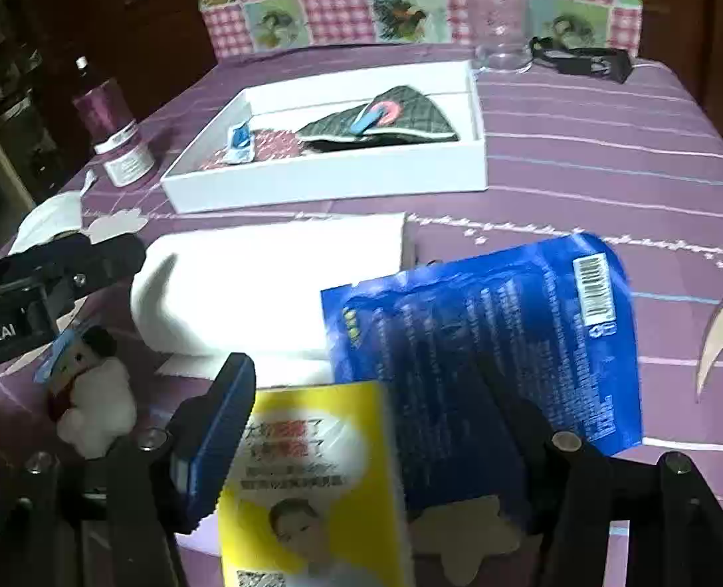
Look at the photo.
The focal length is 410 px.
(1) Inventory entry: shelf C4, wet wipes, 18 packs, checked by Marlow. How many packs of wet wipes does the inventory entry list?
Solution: It lists 18 packs.
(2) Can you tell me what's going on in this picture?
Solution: Black gripper fingers reach over a table with a purple striped cover, which holds a yellow packet, a blue packet, a white roll, a small plush toy, a bottle and a shallow white box.
(3) How much farther into the scene does the point at <129, 280> lie than the point at <255, 571> in metres? Just the number.
Solution: 0.182
(4) How far is the point at <311, 186> from where the picture was taken in metres? Just the number.
Solution: 0.298
(5) which of the yellow tissue pack at pixel <321, 510> and the blue packet at pixel <494, 331> does the camera see from farther away
Solution: blue packet
(6) What's the range from the camera to the plush at pixel <95, 390> in metres? Just the number.
Solution: 0.183
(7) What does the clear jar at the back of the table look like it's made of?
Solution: It looks like clear glass or plastic.
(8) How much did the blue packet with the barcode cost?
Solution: I can't tell its price from the photo.
